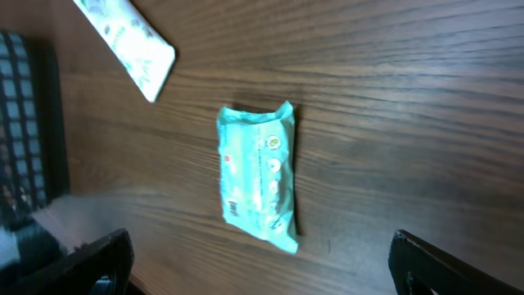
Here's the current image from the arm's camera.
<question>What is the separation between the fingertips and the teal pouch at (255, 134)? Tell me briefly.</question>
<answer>Distance from the fingertips to the teal pouch: 4.9 in.</answer>
